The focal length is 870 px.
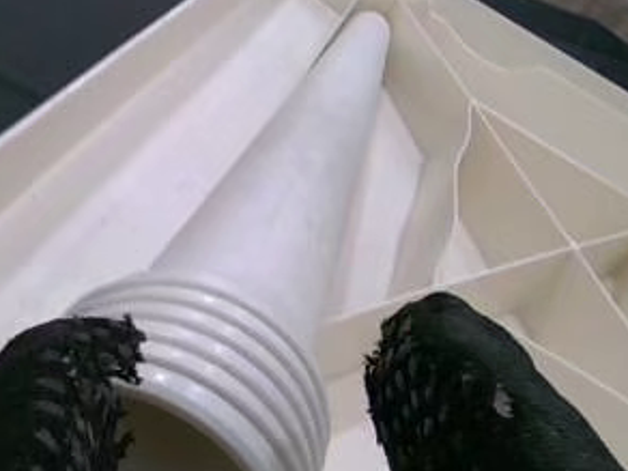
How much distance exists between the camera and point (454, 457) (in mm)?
79

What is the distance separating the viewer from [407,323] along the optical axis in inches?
3.81

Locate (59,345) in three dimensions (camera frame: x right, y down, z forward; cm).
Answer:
(-2.6, 1.1, 8.5)

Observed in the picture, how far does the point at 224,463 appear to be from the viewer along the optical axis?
10.3 cm

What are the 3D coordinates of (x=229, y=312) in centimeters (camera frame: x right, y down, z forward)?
(-1.1, 1.0, 11.1)

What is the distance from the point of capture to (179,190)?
259mm

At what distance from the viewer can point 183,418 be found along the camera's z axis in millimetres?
95

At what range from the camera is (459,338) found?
0.289 ft

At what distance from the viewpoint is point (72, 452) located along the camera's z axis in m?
0.07

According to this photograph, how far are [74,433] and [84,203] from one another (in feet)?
0.56

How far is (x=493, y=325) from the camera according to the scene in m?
0.09

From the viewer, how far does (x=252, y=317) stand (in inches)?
4.45

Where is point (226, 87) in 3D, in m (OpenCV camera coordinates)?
(-0.033, -0.055, 0.327)

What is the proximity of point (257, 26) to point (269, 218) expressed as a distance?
0.25 m

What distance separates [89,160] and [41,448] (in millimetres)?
196
